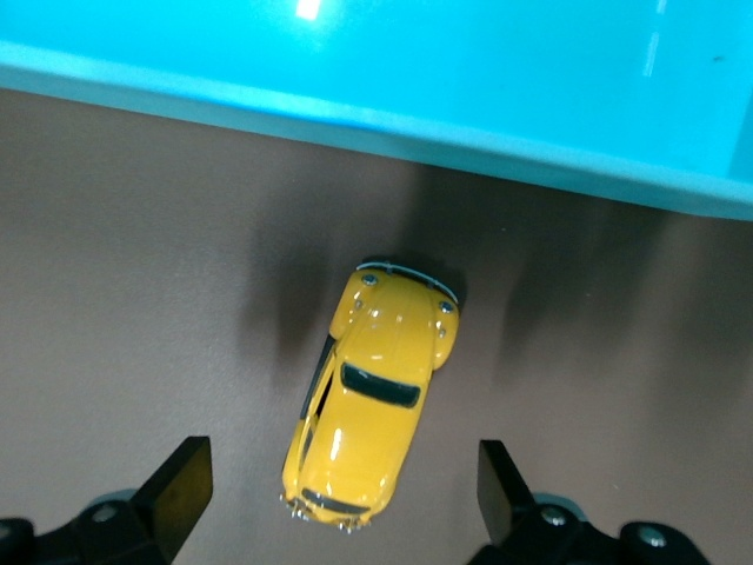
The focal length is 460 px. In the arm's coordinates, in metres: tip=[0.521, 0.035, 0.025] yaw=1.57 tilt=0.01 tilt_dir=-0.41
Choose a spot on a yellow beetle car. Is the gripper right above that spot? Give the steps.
Yellow beetle car: at (374, 401)
Spot straight below the gripper: (349, 446)
Error right in the picture: about 0.010 m
Error up in the picture: about 0.017 m
Picture right, in the arm's axes = (cos(yaw), sin(yaw)) = (cos(1.57), sin(1.57)) = (0.001, 1.000)
Picture up, in the arm's axes = (-sin(yaw), cos(yaw)) = (-1.000, 0.001)
Move = error right * picture right + error up * picture up = 0.010 * (0.001, 1.000) + 0.017 * (-1.000, 0.001) = (-0.017, 0.010) m
Target = tip + move = (0.521, 0.035) + (-0.017, 0.010) = (0.504, 0.045) m
Distance to move = sqrt((-0.017)^2 + 0.010^2) = 0.01972 m
Lined up (within 0.02 m)? 0.01972 < 0.02, so yes
